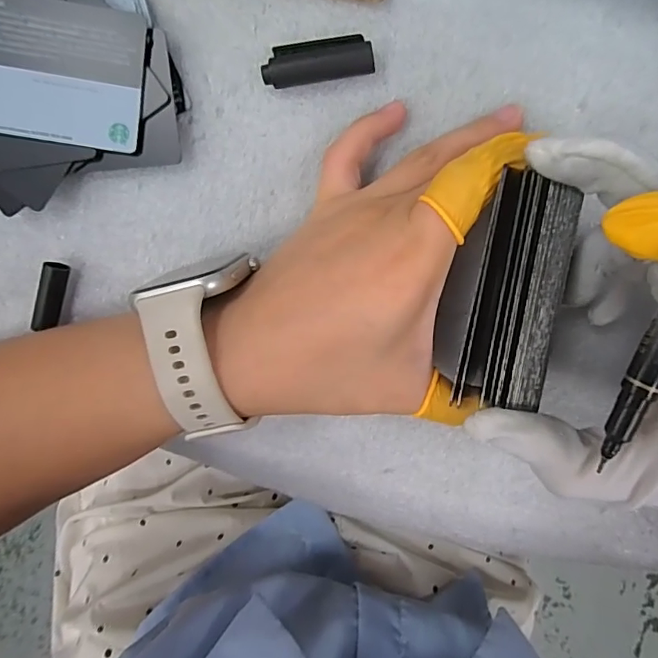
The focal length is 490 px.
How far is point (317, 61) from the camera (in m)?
0.196
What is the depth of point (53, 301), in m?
0.207
